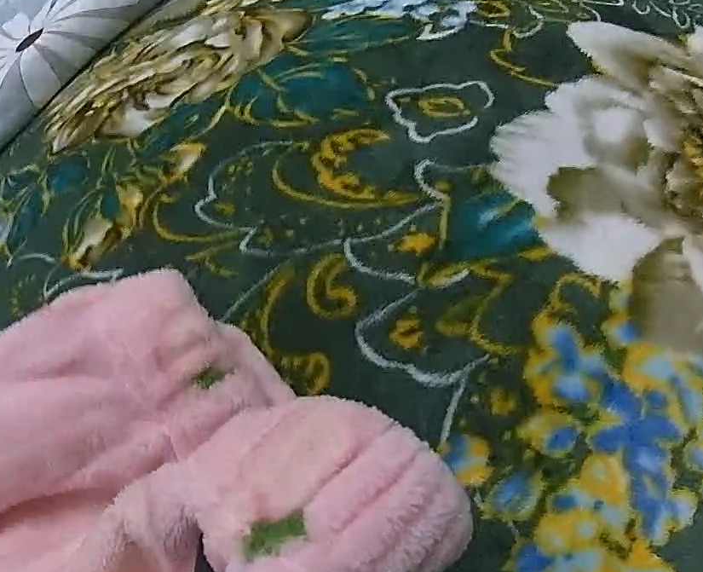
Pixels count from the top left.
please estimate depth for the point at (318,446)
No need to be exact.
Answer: 11 centimeters.
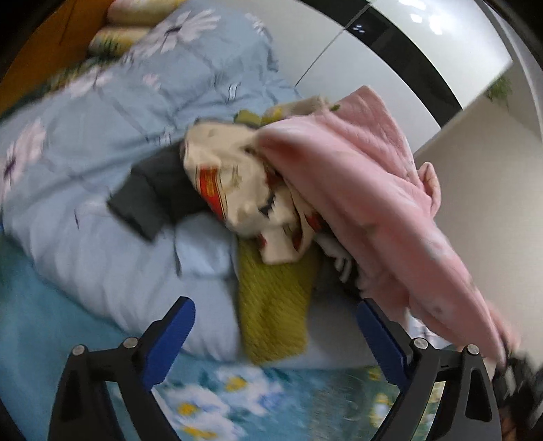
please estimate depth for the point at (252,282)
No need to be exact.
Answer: 23 centimeters.
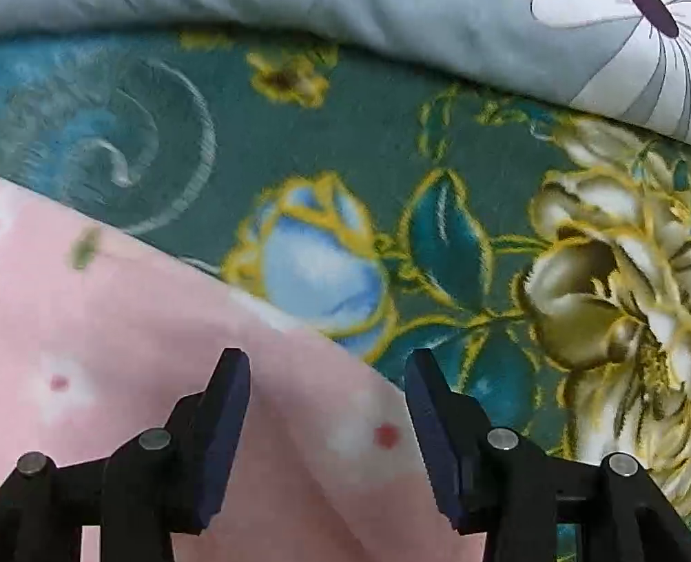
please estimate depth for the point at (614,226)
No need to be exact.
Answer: 19 centimeters.
